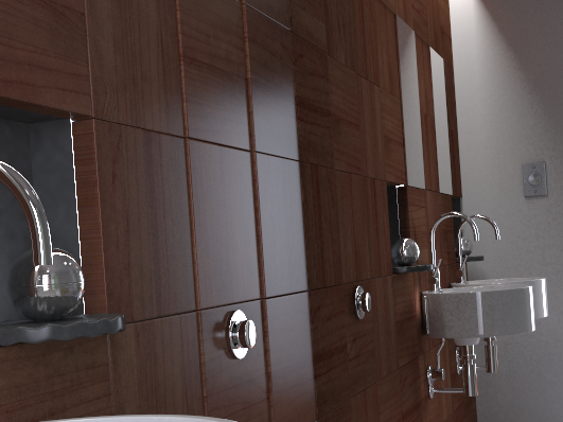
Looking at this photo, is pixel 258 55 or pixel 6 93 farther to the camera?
pixel 258 55

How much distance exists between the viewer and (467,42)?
218 cm

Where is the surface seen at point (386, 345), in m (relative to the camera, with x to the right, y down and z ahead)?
(0.25, 0.32, 2.23)

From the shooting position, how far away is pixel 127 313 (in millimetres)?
1489

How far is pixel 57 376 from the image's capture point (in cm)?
130

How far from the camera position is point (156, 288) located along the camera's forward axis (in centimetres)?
158

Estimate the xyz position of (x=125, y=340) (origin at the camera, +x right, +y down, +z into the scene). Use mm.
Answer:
(-244, 204, 1475)

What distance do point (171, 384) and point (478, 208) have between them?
902 mm

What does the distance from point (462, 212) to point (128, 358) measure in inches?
38.8

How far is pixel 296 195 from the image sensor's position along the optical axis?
7.43 ft

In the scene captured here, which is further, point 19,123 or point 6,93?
point 19,123

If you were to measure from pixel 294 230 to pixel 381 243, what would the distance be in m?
0.21

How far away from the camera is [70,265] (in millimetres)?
1251

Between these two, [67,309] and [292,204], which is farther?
[292,204]

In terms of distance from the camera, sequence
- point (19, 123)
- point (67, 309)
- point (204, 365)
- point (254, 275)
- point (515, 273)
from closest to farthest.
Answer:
1. point (67, 309)
2. point (19, 123)
3. point (204, 365)
4. point (254, 275)
5. point (515, 273)

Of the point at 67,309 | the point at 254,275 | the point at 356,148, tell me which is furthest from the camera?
the point at 356,148

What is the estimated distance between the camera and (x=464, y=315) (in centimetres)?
216

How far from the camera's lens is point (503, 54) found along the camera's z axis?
7.05 feet

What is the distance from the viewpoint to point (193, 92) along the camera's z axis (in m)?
1.78

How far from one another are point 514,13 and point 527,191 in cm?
40

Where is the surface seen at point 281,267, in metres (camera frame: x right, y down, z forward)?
(0.00, 0.13, 2.13)

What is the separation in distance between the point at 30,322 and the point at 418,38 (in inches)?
50.6

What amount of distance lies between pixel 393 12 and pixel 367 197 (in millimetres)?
441
